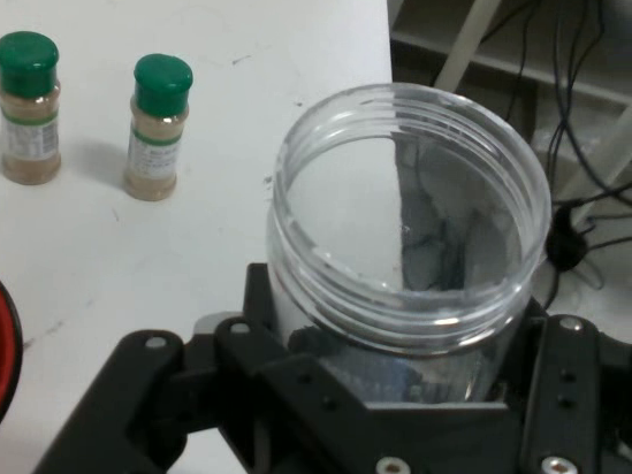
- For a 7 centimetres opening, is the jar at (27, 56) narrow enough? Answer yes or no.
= yes
